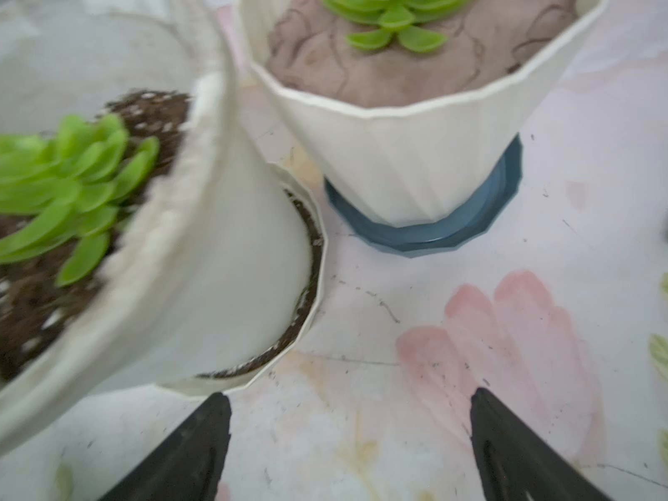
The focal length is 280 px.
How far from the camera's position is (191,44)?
0.314ft

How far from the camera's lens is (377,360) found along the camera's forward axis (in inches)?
7.13

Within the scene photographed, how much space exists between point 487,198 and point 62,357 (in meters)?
0.203

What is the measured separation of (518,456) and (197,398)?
0.653ft

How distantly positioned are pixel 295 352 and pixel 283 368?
1.2 cm

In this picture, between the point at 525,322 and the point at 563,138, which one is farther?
the point at 563,138

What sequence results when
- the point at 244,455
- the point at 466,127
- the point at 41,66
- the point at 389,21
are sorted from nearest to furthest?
the point at 466,127 < the point at 389,21 < the point at 41,66 < the point at 244,455

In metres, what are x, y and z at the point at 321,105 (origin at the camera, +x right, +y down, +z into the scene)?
(-0.004, -0.041, 0.085)

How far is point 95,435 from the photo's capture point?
0.697 ft

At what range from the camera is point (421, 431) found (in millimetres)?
164

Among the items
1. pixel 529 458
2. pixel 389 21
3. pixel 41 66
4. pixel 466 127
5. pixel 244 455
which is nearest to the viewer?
pixel 529 458

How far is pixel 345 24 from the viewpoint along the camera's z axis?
0.409 feet

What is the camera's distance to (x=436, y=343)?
0.576ft

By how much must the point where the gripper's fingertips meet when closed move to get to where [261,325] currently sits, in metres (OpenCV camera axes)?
(-0.045, -0.010, 0.061)

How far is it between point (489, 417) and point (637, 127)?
232 millimetres

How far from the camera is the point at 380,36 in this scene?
0.112m

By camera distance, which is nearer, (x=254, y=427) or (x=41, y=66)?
(x=41, y=66)

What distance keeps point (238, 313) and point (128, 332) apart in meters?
0.061

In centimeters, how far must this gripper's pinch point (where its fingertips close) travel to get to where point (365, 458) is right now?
9.8

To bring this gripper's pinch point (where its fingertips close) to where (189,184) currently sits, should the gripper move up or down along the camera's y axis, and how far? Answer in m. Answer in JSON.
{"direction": "up", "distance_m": 0.064}

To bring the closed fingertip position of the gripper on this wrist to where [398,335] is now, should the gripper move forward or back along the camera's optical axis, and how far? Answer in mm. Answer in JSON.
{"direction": "forward", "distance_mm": 86}

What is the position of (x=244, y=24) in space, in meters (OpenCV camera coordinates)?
(-0.038, -0.090, 0.119)

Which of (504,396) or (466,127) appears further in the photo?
(504,396)

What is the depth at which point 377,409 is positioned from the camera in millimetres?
173

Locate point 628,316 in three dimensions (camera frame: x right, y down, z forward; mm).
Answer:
(170, 35, 155)

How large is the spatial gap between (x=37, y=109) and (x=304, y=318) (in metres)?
0.175

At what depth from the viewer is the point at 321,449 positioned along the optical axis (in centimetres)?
17.4
